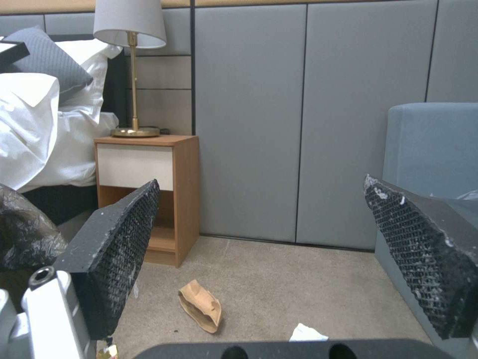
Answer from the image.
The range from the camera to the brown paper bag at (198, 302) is 0.825 m.
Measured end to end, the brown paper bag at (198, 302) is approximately 0.170 m.
